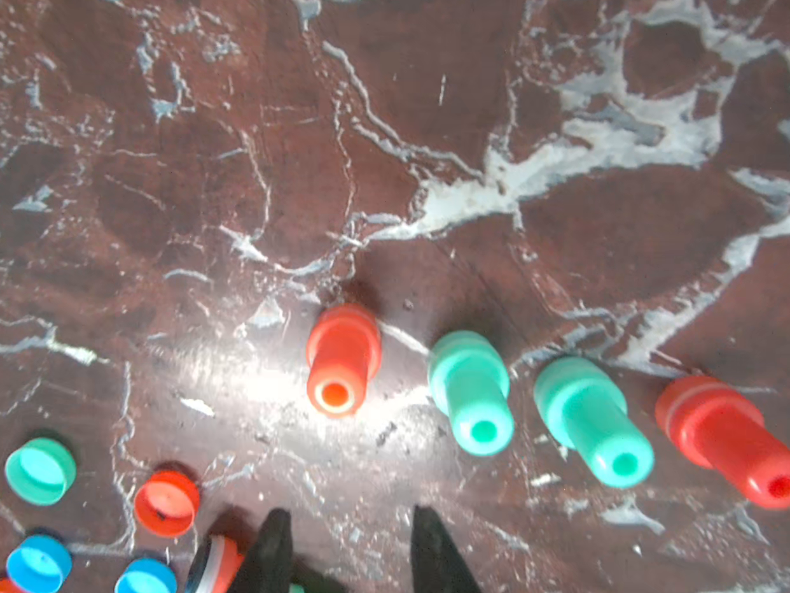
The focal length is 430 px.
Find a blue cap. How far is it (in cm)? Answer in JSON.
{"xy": [145, 590], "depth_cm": 20.3}
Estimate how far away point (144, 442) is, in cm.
18.4
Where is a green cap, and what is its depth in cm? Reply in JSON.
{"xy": [39, 471], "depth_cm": 18.5}
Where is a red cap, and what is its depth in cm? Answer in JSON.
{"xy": [709, 417], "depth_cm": 14.2}
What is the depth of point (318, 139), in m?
0.143
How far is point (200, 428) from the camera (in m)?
0.180
